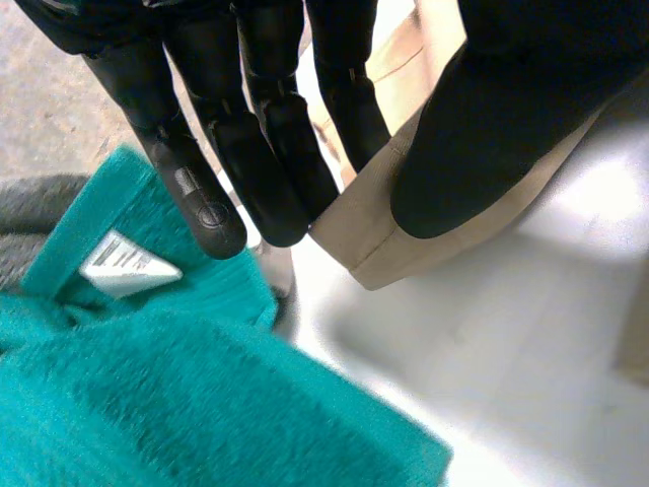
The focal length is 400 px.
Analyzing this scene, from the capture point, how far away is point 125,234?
0.679 ft

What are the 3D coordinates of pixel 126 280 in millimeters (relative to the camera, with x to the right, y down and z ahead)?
(-109, 18, 217)

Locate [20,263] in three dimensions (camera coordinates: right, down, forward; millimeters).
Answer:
(-180, 10, 233)

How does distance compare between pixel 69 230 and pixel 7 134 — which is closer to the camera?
pixel 69 230

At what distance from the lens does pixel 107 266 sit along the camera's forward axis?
21.7cm

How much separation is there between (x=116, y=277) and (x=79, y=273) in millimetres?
27

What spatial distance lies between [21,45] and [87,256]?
1.376ft

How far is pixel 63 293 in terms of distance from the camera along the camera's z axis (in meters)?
0.234

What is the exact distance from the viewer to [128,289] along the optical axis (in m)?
0.228

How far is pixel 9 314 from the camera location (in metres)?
0.214

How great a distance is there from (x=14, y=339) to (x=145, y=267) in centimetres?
7.5

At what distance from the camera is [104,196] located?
19.0cm

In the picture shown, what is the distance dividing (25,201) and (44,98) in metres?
0.336

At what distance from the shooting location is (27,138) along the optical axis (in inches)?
19.19

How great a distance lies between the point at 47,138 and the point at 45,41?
0.115 metres

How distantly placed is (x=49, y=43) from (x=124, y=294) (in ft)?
1.414

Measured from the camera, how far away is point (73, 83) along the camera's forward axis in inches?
19.62

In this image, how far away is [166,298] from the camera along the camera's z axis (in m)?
0.230

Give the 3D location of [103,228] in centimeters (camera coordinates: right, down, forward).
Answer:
(-11.4, -0.9, 20.4)
